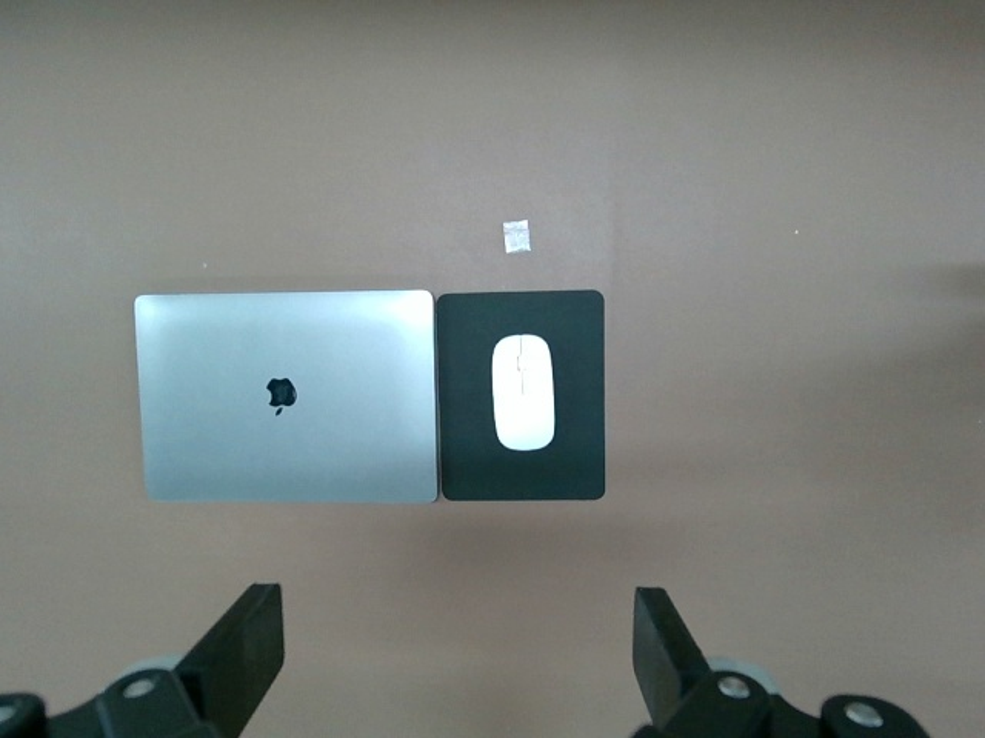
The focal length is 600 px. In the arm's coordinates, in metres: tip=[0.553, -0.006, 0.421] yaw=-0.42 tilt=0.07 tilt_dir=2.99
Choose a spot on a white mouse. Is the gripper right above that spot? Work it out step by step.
White mouse: pixel (520, 357)
Where the gripper would land: (518, 392)
Gap right in the picture ≈ 0.002 m
Gap up in the picture ≈ 0.034 m
Picture right, in the arm's axes = (cos(yaw), sin(yaw)) = (cos(-0.42), sin(-0.42)) = (0.913, -0.408)
Picture up, in the arm's axes = (-sin(yaw), cos(yaw)) = (0.408, 0.913)
Move = gap right × picture right + gap up × picture up = 0.002 × (0.913, -0.408) + 0.034 × (0.408, 0.913) = (0.016, 0.030) m
Goal = tip + move = (0.553, -0.006) + (0.016, 0.030) = (0.569, 0.024) m
Distance to move = √(0.016² + 0.030²) = 0.034 m
Lined up (within 0.02 m)? 0.034 ≥ 0.02, so no
